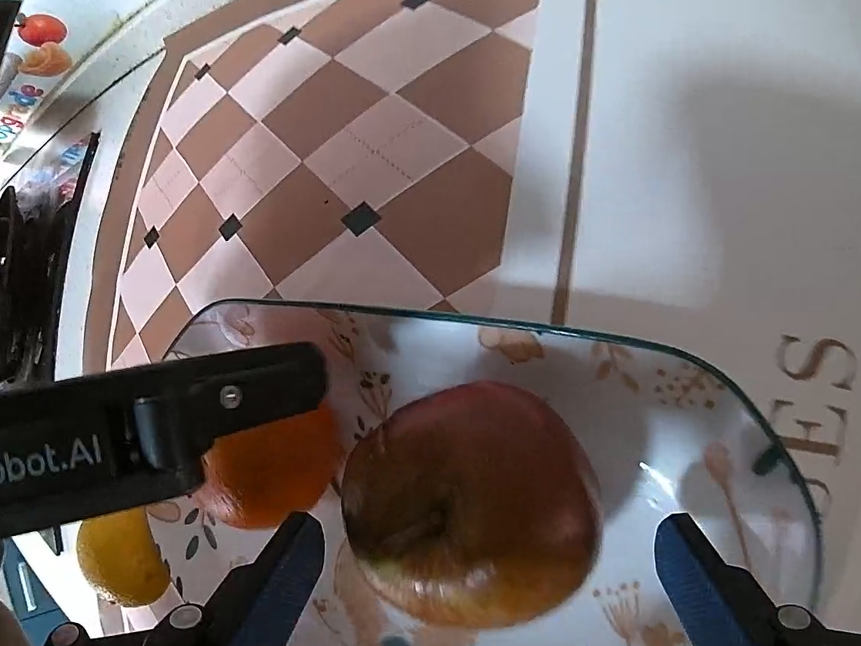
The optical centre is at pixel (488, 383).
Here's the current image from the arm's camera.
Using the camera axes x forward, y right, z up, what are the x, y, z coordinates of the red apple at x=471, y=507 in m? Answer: (0.094, -0.003, -0.024)
